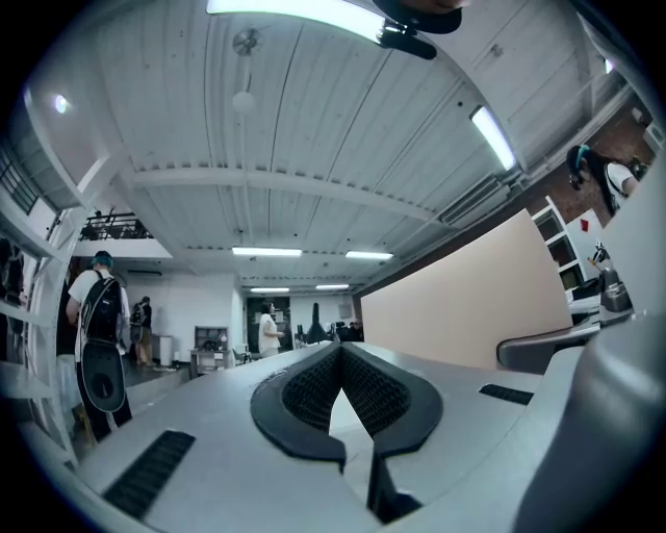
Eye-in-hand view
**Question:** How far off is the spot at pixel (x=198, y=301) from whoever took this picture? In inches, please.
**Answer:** Approx. 130.9 inches

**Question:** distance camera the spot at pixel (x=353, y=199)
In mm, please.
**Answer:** Approx. 2092 millimetres

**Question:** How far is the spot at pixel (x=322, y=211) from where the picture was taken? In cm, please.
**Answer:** Approx. 251.4 centimetres

